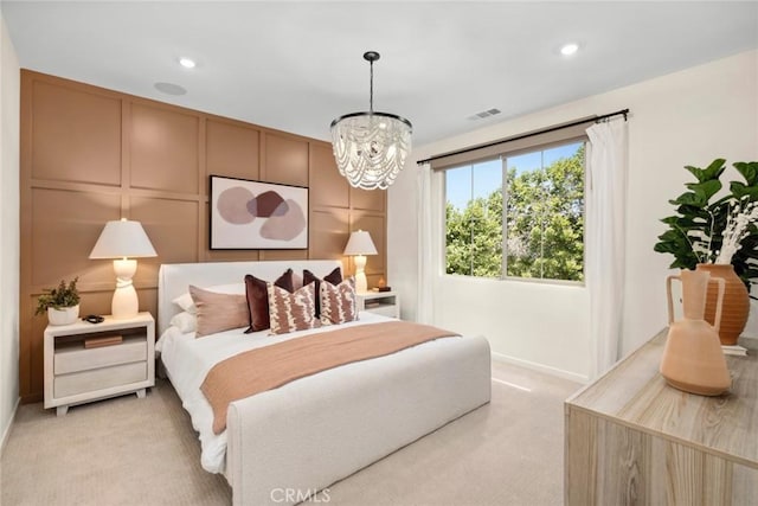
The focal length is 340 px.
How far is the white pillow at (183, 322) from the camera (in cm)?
285.4
